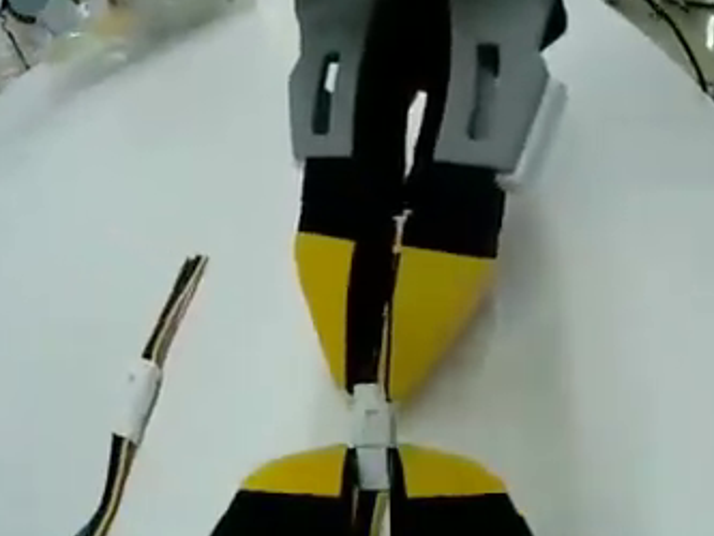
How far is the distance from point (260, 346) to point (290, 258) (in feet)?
0.15

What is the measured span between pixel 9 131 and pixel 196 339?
584 millimetres

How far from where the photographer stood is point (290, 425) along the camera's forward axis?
14.7 centimetres

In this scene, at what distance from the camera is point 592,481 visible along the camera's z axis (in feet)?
0.36

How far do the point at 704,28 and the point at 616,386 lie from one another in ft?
10.93

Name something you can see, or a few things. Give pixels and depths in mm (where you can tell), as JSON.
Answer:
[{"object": "white table", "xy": [661, 412], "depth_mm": 118}, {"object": "spare cable", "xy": [144, 402]}]

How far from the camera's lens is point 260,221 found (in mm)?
222

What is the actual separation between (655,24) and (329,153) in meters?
3.18

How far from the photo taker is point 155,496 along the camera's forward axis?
0.442 feet

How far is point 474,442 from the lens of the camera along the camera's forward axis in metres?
0.13

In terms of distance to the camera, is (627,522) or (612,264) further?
(612,264)

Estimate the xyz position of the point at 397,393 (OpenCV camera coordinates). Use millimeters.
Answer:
(12, 36, 128)

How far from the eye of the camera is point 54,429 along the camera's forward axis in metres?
0.16

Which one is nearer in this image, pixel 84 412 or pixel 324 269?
pixel 324 269

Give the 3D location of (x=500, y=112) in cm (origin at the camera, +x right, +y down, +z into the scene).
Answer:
(3.6, -3.8, 10.4)

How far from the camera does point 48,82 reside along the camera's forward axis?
630mm

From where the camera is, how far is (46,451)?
0.499ft

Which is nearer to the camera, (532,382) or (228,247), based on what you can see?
(532,382)
